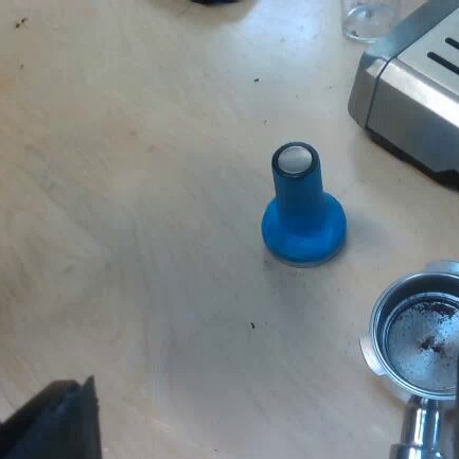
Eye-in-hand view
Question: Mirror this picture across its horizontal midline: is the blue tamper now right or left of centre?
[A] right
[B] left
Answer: [A] right

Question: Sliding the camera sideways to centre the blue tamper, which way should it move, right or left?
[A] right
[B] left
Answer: [A] right

